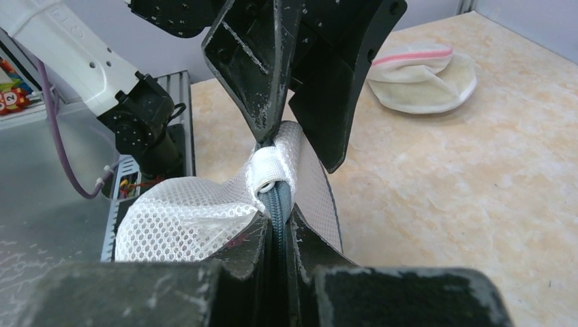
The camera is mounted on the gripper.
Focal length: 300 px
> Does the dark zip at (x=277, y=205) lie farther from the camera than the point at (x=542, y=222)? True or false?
False
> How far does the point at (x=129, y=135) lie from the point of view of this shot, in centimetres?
About 38 cm
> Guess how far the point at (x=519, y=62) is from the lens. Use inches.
About 22 in
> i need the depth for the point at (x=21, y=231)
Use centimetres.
About 44 cm
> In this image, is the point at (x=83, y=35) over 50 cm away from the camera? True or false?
False
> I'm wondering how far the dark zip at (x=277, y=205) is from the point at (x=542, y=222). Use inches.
About 15 in
